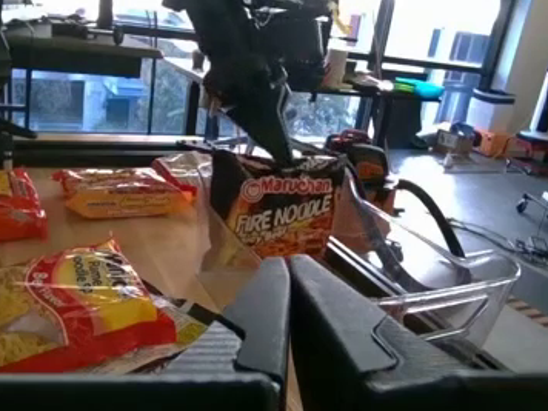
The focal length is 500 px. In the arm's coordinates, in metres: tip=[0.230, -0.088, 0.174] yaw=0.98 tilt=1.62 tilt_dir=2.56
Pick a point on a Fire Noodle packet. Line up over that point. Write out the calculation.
Fire Noodle packet: at (271, 200)
Going straight down, the gripper lands: below the image
Gap right in the image ≈ 0.027 m
Gap up in the image ≈ 0.351 m
Image right, in the arm's axes = (cos(yaw), sin(yaw)) = (cos(0.98), sin(0.98)) = (0.557, 0.830)
Image up, in the arm's axes = (-sin(yaw), cos(yaw)) = (-0.830, 0.557)
Move = gap right · image right + gap up · image up = 0.027 · (0.557, 0.830) + 0.351 · (-0.830, 0.557) = (-0.276, 0.218) m
Target = tip + move = (0.230, -0.088) + (-0.276, 0.218) = (-0.046, 0.130) m
Length of the move = √((-0.276)² + 0.218²) = 0.352 m
Lined up already (within 0.02 m)? 0.352 ≥ 0.02, so no
